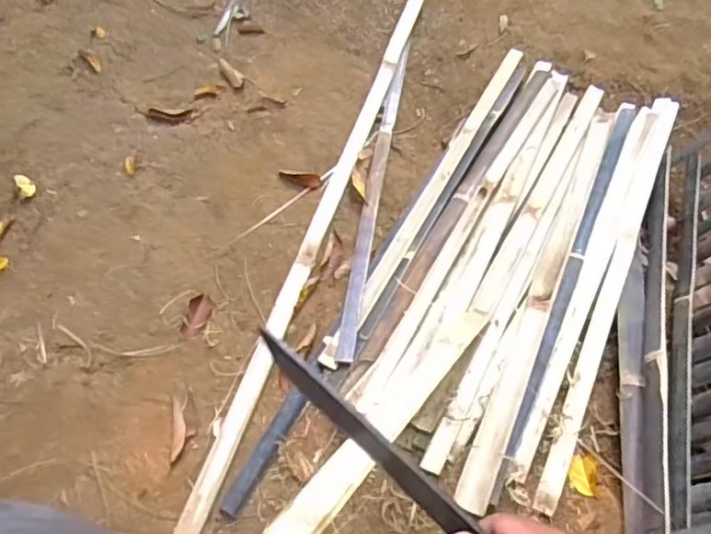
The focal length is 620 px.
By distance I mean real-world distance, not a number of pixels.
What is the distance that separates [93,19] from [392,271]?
0.966 metres

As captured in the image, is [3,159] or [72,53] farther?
[72,53]

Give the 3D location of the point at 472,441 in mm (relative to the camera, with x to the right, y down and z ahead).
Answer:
(167, 248, 878)

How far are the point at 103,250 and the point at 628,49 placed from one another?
4.151 feet

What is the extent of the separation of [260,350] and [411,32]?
32.67 inches

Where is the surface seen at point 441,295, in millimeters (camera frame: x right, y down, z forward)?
(140, 46, 1008)

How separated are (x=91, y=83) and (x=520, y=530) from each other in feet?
4.110

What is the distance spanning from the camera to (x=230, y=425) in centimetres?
91.1

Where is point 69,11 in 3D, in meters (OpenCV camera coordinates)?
(-0.658, -0.588, 1.457)

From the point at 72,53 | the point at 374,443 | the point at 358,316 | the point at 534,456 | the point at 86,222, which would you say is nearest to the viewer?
the point at 374,443

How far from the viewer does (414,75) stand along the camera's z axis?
1348mm

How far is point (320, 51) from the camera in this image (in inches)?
54.83

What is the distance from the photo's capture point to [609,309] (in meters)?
1.001

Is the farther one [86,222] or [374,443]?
[86,222]

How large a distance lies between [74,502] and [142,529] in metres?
0.100

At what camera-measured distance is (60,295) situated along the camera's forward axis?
3.377 ft

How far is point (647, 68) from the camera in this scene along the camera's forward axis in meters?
1.433

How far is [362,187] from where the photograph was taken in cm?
113.6

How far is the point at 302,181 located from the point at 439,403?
492mm

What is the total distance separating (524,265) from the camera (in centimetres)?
105.6

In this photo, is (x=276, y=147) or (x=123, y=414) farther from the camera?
(x=276, y=147)

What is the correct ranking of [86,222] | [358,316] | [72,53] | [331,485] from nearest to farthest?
[331,485]
[358,316]
[86,222]
[72,53]

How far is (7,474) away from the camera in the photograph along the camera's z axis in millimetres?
872
